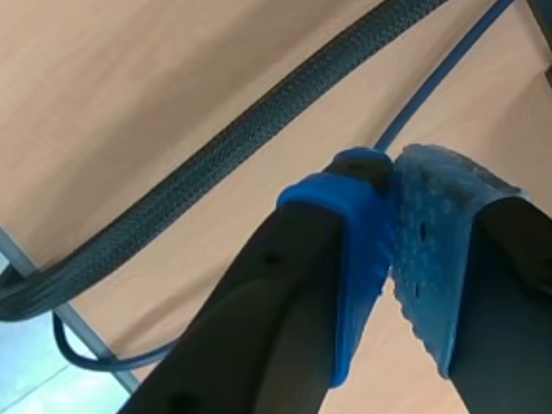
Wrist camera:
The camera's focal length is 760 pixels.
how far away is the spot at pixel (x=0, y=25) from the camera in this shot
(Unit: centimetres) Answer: Around 28.9 centimetres.
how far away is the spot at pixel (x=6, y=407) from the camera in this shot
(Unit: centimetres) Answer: Around 115.1 centimetres.
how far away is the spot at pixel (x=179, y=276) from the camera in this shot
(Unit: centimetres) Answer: Around 33.5 centimetres.
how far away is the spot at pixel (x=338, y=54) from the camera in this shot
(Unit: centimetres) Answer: Around 28.2 centimetres.
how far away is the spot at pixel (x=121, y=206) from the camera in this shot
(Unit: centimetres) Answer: Around 32.0 centimetres.
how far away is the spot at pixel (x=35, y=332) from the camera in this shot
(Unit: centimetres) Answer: Around 111.7 centimetres.
